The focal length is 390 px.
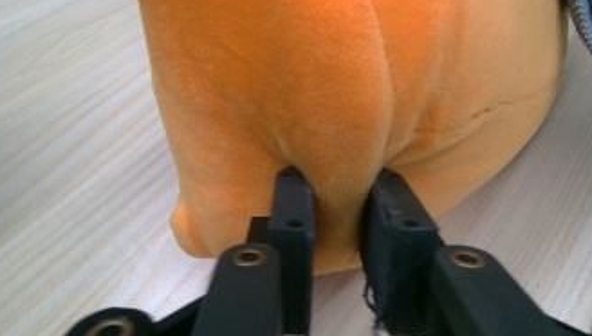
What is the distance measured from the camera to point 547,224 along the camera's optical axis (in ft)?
0.493

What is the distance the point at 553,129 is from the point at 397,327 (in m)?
0.149

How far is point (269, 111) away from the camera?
8.9 cm

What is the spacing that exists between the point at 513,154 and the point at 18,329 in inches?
7.74

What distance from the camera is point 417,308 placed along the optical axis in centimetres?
7.9

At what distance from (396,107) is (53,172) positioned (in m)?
0.170

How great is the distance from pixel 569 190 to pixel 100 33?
0.276m

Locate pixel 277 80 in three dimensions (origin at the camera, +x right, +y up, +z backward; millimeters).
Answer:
(-5, 22, -100)

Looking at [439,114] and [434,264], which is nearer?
[434,264]

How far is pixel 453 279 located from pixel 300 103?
0.045 metres

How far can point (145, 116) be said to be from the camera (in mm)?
205

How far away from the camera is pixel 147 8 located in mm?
84

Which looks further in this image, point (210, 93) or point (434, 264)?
point (210, 93)

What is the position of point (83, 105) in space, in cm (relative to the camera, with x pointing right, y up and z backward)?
(-11.5, 3.4, -21.4)

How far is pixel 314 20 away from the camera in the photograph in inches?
3.58

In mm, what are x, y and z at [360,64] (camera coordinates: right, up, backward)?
(13, 21, -80)

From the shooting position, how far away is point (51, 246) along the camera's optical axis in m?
0.162

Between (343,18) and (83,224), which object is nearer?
(343,18)

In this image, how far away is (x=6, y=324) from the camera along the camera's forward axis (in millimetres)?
143

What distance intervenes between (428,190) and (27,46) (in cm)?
26.3

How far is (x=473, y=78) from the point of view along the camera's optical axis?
0.116 meters

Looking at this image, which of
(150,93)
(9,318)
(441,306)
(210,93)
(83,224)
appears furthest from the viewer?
(150,93)

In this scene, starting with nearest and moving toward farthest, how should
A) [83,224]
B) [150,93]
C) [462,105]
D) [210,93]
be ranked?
[210,93] < [462,105] < [83,224] < [150,93]
